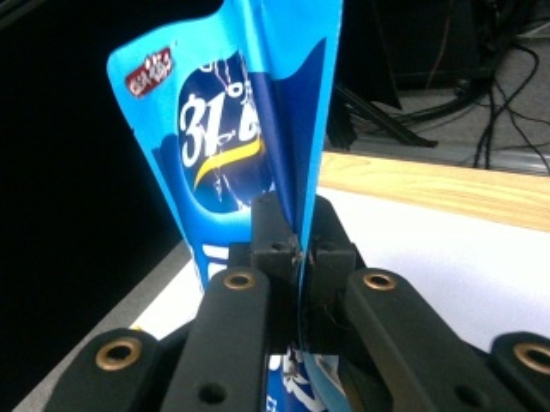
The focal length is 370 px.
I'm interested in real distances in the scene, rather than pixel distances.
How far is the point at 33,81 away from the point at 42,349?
2.501 feet

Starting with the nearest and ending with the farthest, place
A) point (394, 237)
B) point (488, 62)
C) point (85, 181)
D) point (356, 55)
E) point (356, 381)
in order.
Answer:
point (356, 381), point (394, 237), point (85, 181), point (356, 55), point (488, 62)

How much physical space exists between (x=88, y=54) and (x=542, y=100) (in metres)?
1.41

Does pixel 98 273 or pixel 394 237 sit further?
pixel 98 273

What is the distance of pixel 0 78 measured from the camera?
789mm

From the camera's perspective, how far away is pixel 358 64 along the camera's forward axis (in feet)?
3.97

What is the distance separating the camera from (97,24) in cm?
88.9

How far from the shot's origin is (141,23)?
963mm

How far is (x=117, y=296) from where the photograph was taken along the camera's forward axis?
1175 millimetres

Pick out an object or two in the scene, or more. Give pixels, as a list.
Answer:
- big blue snack bag (248, 129)

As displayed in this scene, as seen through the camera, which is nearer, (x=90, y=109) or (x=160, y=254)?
(x=90, y=109)

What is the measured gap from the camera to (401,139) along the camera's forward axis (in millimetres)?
1376

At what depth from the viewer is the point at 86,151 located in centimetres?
96.8

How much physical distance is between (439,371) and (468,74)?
5.250 ft

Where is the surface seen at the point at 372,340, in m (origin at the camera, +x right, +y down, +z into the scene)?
(0.016, 0.022, 0.063)

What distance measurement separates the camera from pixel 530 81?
1392mm

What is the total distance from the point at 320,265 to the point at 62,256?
44.21 inches

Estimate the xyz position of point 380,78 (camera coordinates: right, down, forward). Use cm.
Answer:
(33.5, -41.0, 121.6)
